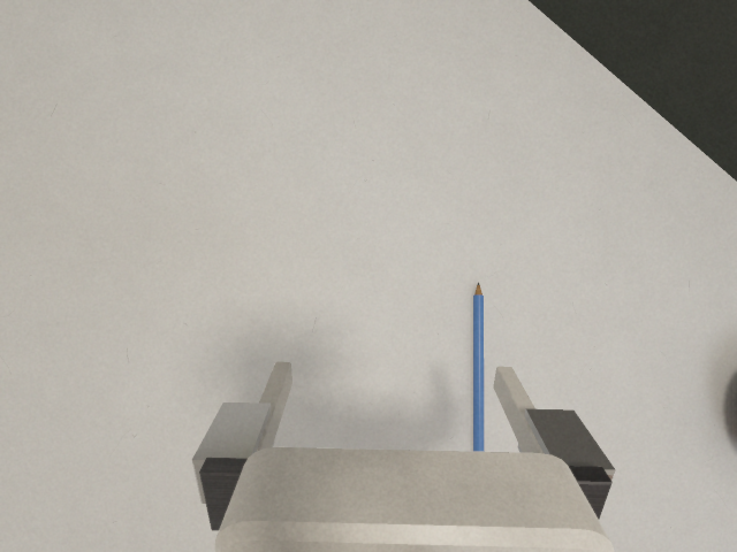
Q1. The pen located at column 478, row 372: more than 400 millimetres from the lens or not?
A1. No.

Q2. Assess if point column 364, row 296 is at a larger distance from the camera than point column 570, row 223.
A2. No.

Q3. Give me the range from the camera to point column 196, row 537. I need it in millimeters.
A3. 218 millimetres.

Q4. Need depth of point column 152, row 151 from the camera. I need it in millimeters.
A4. 254 millimetres.

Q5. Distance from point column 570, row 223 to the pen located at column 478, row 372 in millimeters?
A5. 147 millimetres.

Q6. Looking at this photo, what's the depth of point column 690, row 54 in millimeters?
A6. 572 millimetres.

